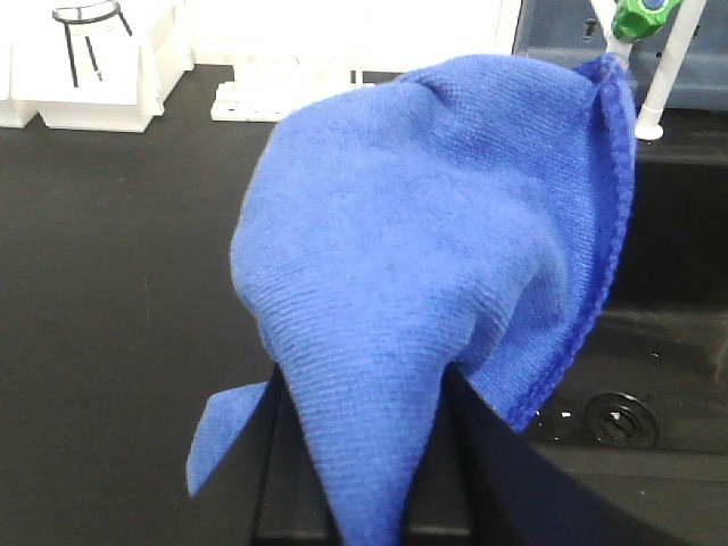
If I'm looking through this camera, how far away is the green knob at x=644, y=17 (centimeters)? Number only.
44.3
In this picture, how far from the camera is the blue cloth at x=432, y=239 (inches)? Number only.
4.4
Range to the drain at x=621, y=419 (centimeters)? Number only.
73.2
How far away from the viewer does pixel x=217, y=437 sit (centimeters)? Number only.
14.6
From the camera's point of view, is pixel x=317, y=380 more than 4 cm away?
Yes.
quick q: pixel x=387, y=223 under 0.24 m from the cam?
Yes.
